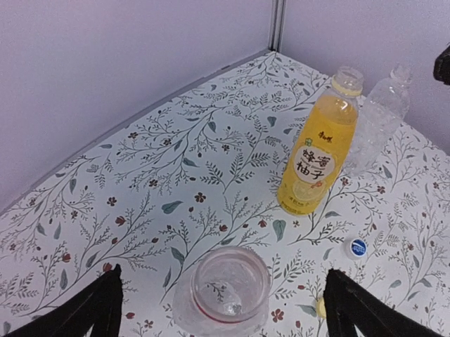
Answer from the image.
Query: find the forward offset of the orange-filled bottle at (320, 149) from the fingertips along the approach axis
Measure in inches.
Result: 6.1in
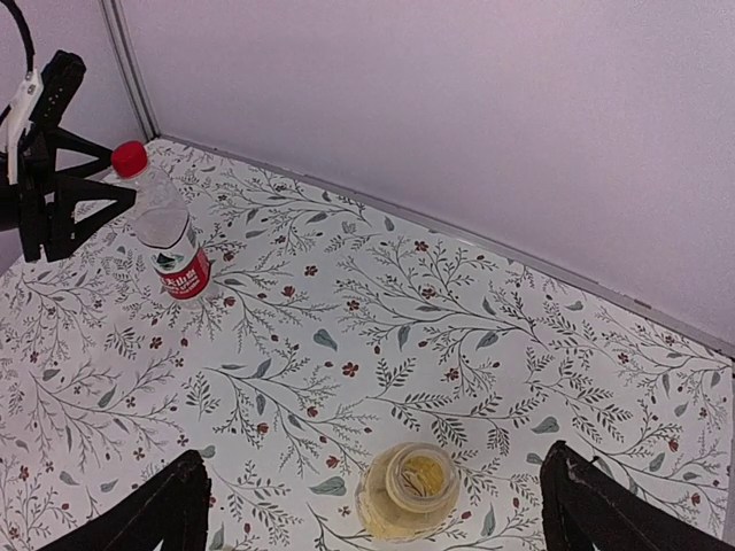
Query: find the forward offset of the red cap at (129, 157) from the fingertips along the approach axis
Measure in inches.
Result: 9.1in
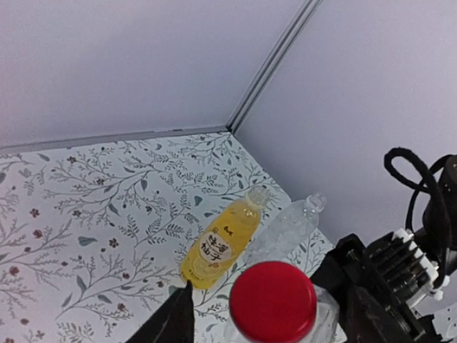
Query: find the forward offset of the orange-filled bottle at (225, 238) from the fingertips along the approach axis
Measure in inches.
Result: 9.1in
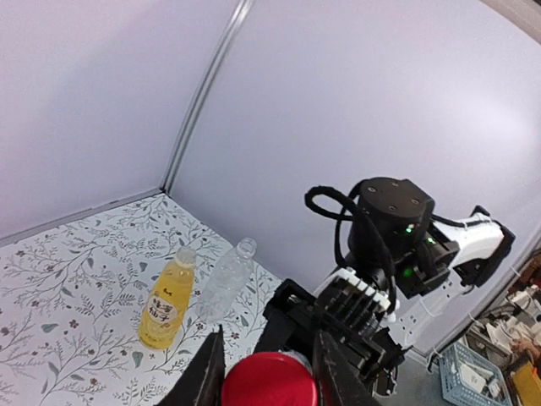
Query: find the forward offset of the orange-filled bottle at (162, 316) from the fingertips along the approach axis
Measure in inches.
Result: 8.4in
